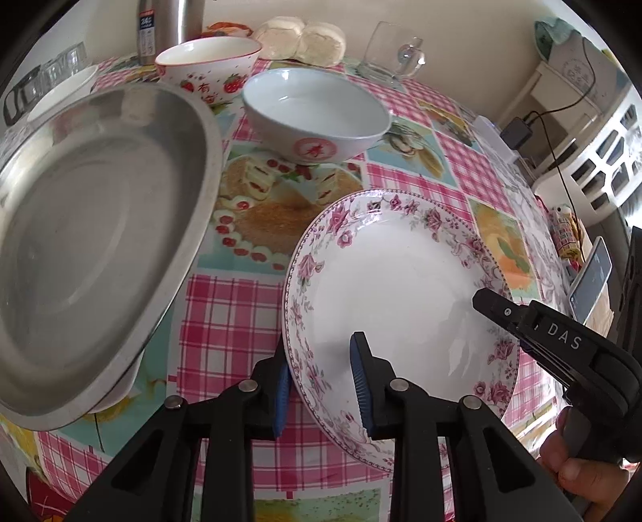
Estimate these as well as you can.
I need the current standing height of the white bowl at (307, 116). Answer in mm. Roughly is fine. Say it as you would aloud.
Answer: fifty-four millimetres
